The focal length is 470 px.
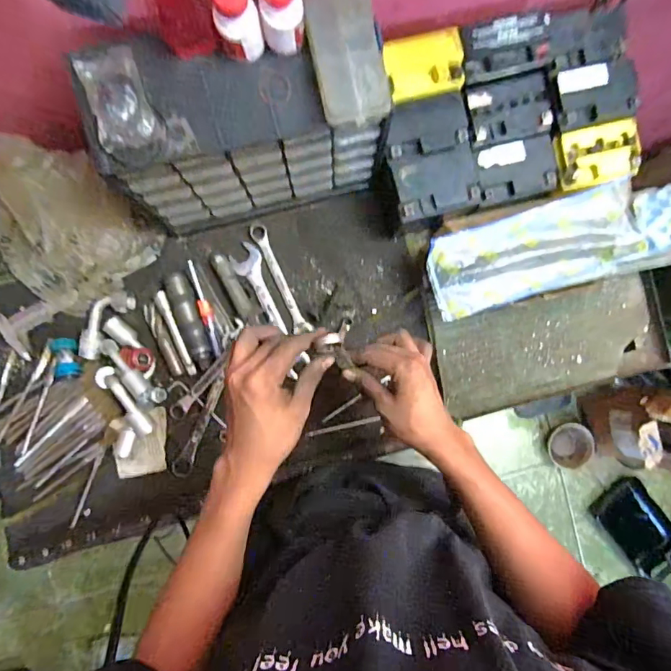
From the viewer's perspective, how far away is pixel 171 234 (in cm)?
68.3

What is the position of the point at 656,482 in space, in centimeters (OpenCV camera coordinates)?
(101.8, 46.4, 135.6)

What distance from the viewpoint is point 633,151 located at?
631 millimetres

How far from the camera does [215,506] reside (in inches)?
16.80

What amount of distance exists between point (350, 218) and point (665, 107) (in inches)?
38.30

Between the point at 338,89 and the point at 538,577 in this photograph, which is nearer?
the point at 538,577

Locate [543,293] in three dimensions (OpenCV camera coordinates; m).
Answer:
(0.290, -0.057, 0.635)

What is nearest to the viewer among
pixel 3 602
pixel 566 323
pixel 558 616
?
pixel 558 616

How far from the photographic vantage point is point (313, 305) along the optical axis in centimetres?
68.8

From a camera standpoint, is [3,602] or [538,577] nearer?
[538,577]

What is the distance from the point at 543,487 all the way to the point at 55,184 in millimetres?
1403

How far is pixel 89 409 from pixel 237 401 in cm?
35.9

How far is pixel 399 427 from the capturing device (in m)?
0.456

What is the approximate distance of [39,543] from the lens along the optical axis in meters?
0.643

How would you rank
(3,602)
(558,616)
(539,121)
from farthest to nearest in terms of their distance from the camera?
(3,602)
(539,121)
(558,616)

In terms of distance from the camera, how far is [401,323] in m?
0.689

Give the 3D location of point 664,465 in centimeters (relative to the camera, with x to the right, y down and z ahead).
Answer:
(77.4, 30.4, 100.9)

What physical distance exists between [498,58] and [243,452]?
544 millimetres

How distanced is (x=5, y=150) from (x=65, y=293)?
6.79 inches

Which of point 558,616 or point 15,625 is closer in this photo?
point 558,616

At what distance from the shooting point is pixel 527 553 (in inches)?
16.02

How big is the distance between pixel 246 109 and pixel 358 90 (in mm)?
113

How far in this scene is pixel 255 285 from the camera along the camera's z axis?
0.688 m
